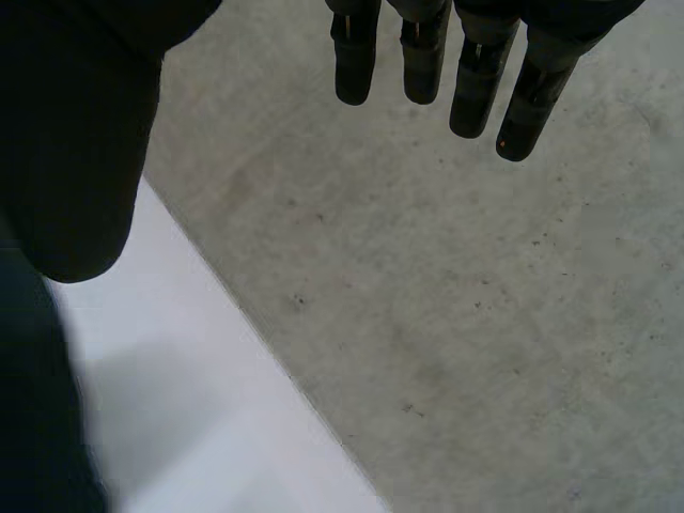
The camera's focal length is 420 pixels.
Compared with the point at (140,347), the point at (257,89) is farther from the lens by 24 centimetres.
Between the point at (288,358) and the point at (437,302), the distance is 22 centimetres.
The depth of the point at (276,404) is 50 centimetres.
